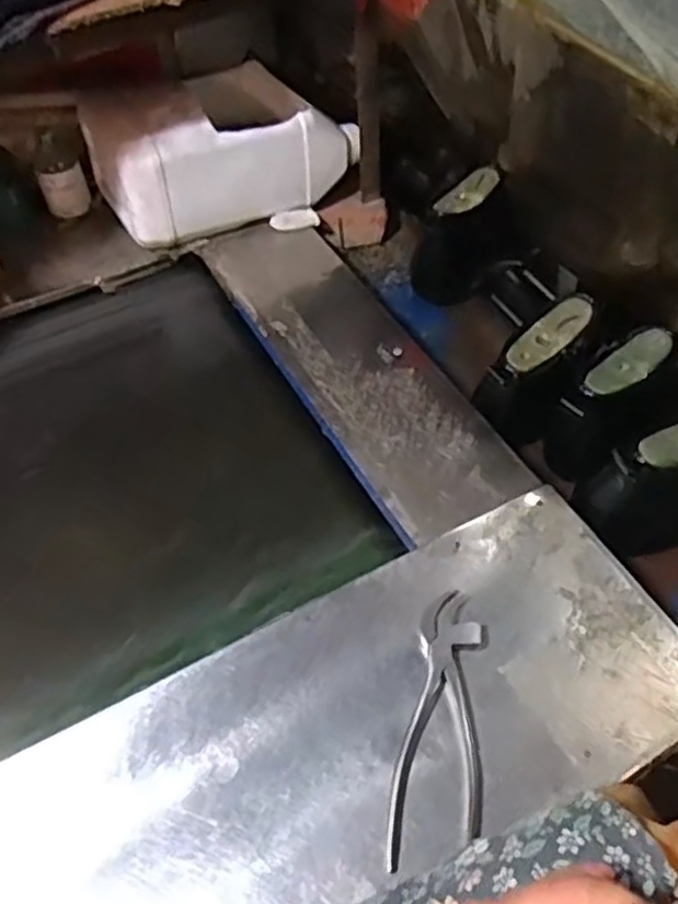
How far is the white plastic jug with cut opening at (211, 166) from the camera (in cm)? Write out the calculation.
Opposite edges: (103, 196), (354, 127)
Physical size ≈ 30.3 cm
Size in pixels = √((354 − 103)² + (196 − 127)²) = 260 px
Focal length ≈ 780 px
Distance from the camera = focal length × physical size / size in pixels = 780 × 30.3 / 260 = 90.9 cm
